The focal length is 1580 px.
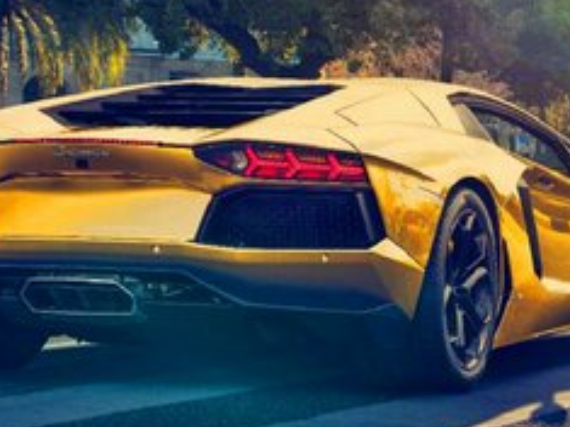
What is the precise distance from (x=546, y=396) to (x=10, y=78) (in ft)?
200

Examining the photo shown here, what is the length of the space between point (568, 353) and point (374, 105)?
78.1 inches

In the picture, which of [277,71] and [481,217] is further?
[277,71]

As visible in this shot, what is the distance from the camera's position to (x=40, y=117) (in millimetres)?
6492

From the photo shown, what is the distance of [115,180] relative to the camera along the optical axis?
5.93 meters

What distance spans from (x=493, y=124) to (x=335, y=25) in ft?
106

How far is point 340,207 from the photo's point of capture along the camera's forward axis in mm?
5784

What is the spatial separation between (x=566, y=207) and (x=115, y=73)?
3803cm

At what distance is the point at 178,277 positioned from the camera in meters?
5.77

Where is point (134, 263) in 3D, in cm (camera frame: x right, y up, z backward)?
(-54, -18, -581)

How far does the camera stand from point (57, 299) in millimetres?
6009

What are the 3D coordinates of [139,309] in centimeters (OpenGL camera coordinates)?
(-53, -35, -586)

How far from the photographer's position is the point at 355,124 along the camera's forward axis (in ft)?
20.4

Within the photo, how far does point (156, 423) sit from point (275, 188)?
939mm

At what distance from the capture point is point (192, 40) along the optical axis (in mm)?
41138

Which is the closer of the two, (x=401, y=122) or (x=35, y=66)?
(x=401, y=122)

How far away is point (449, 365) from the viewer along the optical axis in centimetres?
617

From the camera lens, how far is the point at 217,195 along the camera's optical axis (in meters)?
5.81

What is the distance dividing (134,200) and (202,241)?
1.05 ft

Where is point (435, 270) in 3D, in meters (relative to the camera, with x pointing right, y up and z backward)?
(0.57, -0.22, -6.02)

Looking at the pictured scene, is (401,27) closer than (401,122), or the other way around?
(401,122)
